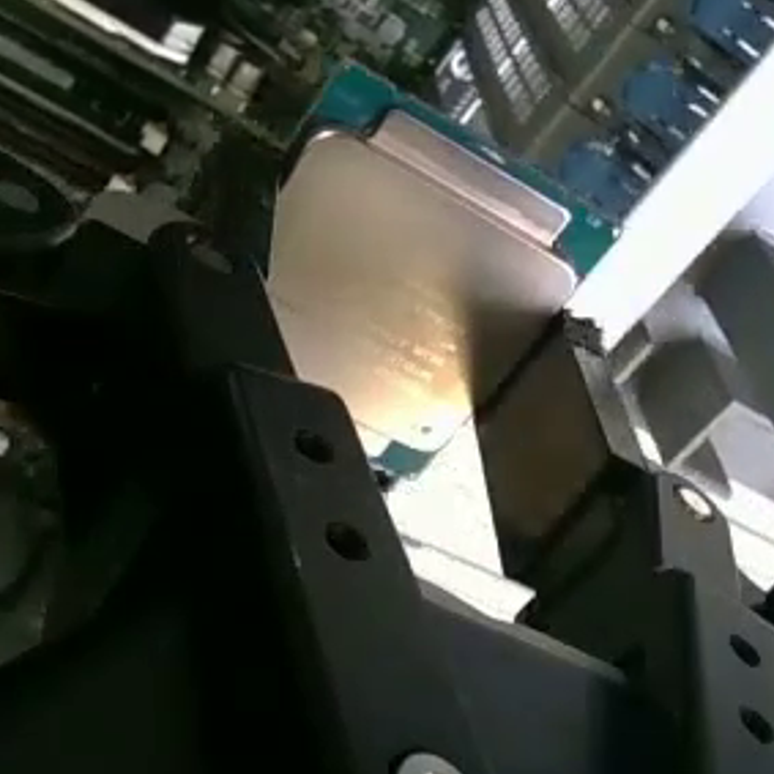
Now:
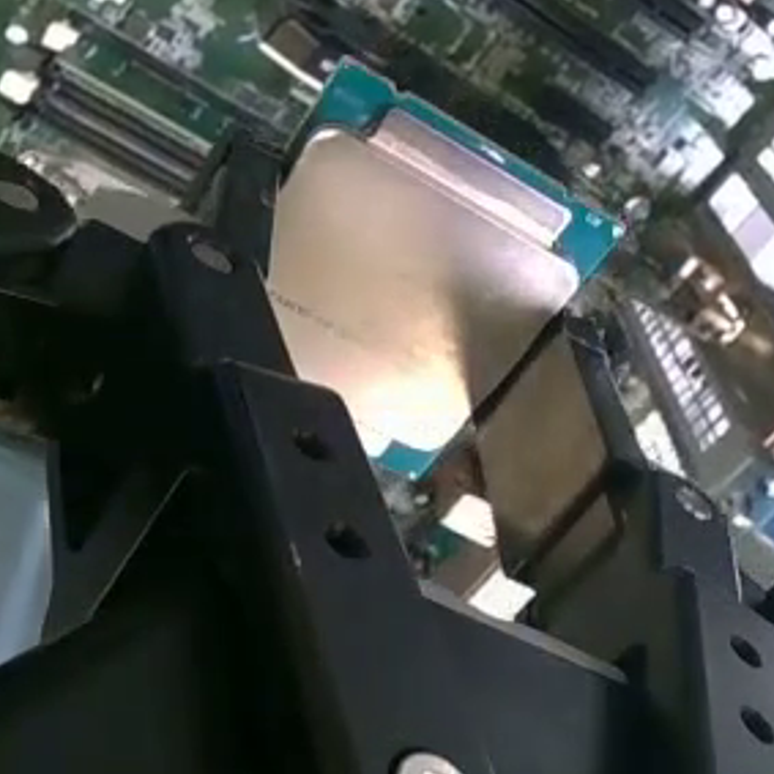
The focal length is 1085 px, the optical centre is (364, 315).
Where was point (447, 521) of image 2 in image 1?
hidden
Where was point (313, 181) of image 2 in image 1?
moved
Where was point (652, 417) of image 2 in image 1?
hidden
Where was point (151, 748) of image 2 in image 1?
on the gripper
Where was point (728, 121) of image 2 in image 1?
out of view
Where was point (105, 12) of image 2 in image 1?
out of view
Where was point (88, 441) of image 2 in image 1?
on the gripper
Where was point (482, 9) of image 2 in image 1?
out of view
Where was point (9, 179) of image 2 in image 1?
on the gripper
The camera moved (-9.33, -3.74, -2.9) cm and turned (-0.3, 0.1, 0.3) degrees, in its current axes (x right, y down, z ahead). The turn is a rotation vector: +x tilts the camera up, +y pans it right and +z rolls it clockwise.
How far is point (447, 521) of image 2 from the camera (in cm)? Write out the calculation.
Match in image 1: hidden, so can't triangulate
Depth by eye ≈ 39.4 cm
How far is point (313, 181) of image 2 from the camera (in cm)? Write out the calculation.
Match in image 1: it moved, so can't triangulate
Depth by eye ≈ 13.6 cm
